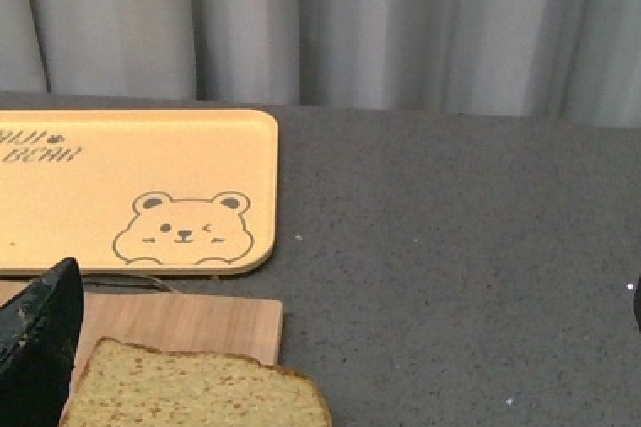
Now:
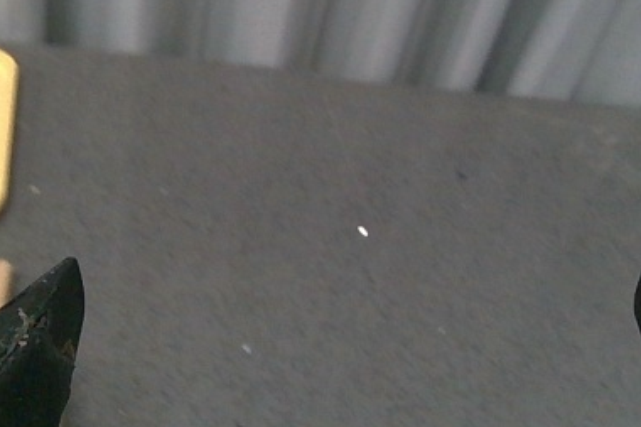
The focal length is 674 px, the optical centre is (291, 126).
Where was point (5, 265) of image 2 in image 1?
[279, 305]
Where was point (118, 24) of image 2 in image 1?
[366, 82]
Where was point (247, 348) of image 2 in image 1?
[509, 401]
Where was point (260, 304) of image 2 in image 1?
[521, 358]
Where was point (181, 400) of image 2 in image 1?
out of view
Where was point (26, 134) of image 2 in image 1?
[289, 186]
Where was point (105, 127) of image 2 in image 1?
[358, 179]
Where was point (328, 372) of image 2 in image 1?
out of view
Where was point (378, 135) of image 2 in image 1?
out of view
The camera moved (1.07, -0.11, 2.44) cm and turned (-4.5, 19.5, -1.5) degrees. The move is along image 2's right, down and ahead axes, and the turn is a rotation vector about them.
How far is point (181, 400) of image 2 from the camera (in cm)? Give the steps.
In image 1: out of view, so can't triangulate
Depth by eye ≈ 36.9 cm
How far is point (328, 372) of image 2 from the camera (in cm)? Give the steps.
In image 1: out of view, so can't triangulate
Depth by eye ≈ 40.7 cm
